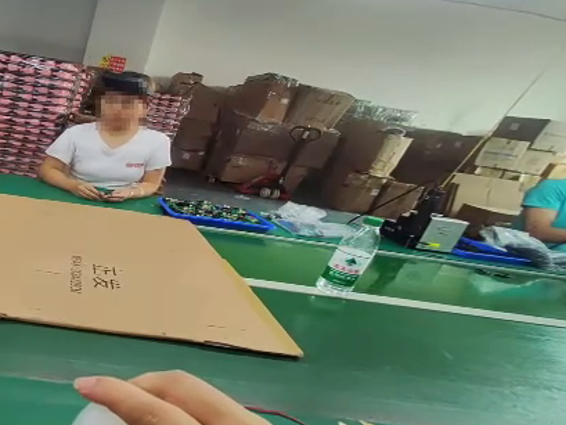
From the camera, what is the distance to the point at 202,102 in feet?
18.211

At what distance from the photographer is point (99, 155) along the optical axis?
4.851ft

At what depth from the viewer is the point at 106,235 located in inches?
37.80

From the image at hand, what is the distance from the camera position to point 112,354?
56.5cm

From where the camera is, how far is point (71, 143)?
1.433 m

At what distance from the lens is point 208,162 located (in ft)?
19.287

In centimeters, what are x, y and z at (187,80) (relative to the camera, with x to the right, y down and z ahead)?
(-108.5, -224.0, 568.2)

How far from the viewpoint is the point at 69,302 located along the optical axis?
2.061 feet

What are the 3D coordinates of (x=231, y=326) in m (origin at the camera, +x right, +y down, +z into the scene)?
(-0.074, 0.242, 0.744)

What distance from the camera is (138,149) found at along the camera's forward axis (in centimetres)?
148.5

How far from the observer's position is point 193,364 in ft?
2.031
